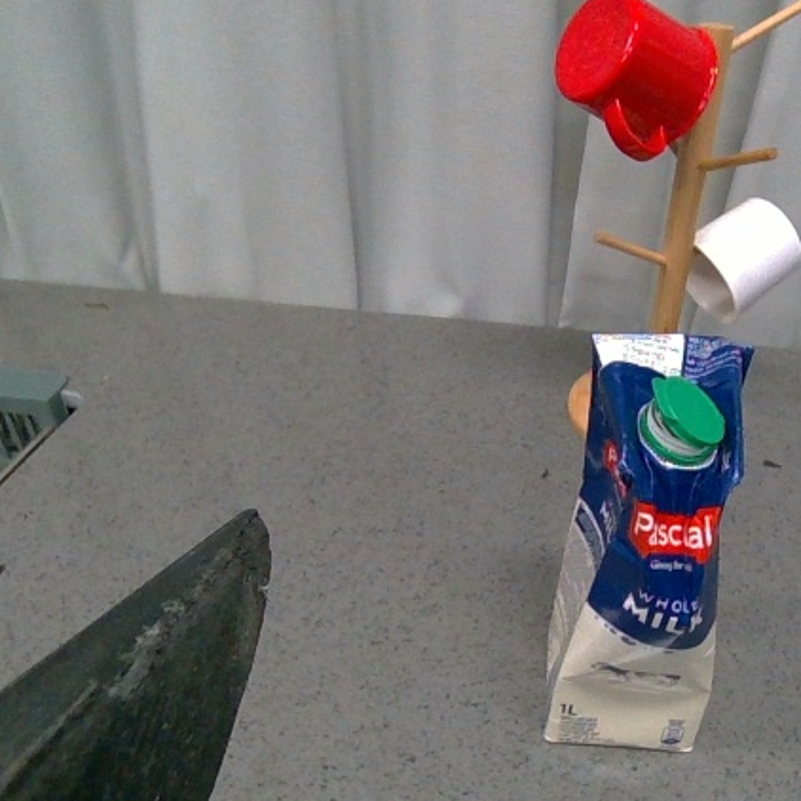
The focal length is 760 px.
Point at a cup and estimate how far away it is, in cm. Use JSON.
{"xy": [638, 67], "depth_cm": 40.8}
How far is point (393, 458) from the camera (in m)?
0.55
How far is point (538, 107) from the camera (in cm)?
61.8
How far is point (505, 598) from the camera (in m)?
0.45
